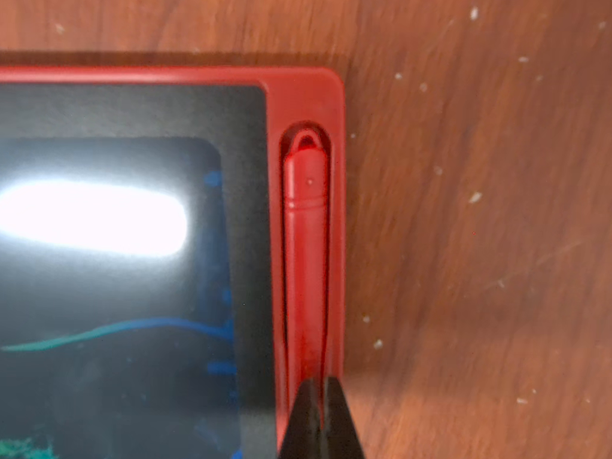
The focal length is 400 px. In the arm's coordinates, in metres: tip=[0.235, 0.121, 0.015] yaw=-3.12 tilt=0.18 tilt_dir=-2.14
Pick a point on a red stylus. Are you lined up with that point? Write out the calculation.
Red stylus: at (307, 257)
Where the gripper would land: (327, 383)
Error right in the image ≈ -0.004 m
Error up in the image ≈ 0.036 m
Image right, in the arm's axes = (cos(yaw), sin(yaw)) = (cos(-3.12), sin(-3.12)) = (-1.000, -0.022)
Image up, in the arm's axes = (-sin(yaw), cos(yaw)) = (0.022, -1.000)
Move = error right × image right + error up × image up = -0.004 × (-1.000, -0.022) + 0.036 × (0.022, -1.000) = (0.005, -0.036) m
Target = tip + move = (0.235, 0.121) + (0.005, -0.036) = (0.240, 0.085) m
Distance to move = √(0.005² + (-0.036)²) = 0.036 m
Lined up (within 0.02 m)? 0.036 ≥ 0.02, so no
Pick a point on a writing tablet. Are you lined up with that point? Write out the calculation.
Writing tablet: at (17, 286)
Where the gripper would land: (327, 383)
Error right in the image ≈ -0.065 m
Error up in the image ≈ 0.030 m
Image right, in the arm's axes = (cos(yaw), sin(yaw)) = (cos(-3.12), sin(-3.12)) = (-1.000, -0.022)
Image up, in the arm's axes = (-sin(yaw), cos(yaw)) = (0.022, -1.000)
Move = error right × image right + error up × image up = -0.065 × (-1.000, -0.022) + 0.030 × (0.022, -1.000) = (0.066, -0.029) m
Target = tip + move = (0.235, 0.121) + (0.066, -0.029) = (0.301, 0.092) m
Distance to move = √(0.066² + (-0.029)²) = 0.072 m
Lined up (within 0.02 m)? 0.072 ≥ 0.02, so no
